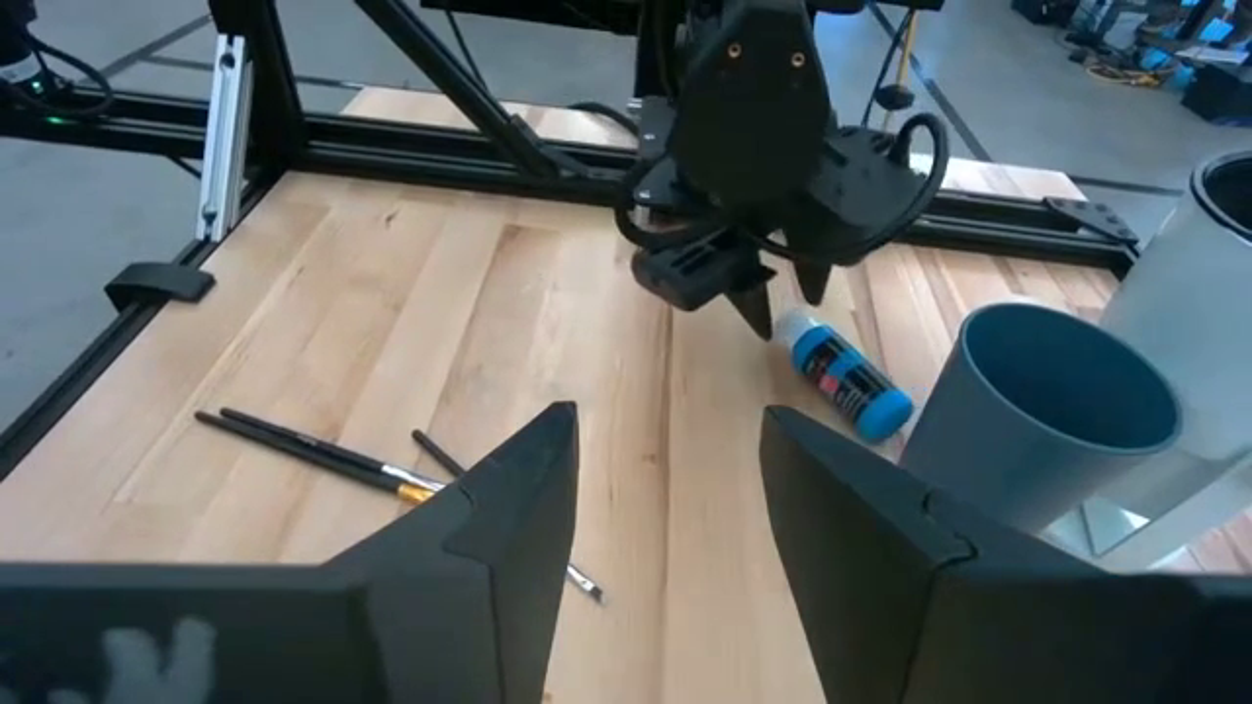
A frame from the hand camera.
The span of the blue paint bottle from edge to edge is 3.2 centimetres.
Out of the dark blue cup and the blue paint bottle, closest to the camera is the dark blue cup.
